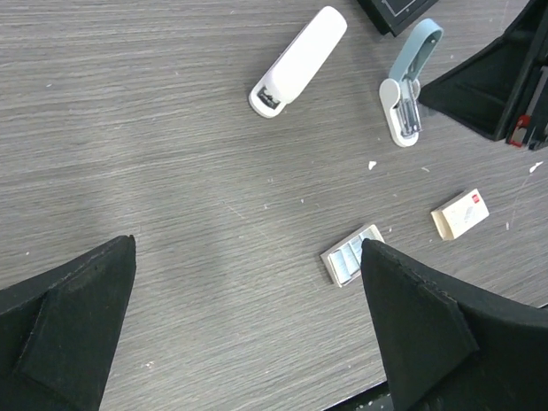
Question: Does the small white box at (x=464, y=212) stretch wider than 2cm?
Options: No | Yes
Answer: Yes

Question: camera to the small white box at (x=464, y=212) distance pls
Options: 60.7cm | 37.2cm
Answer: 37.2cm

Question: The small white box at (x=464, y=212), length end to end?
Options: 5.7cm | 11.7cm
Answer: 5.7cm

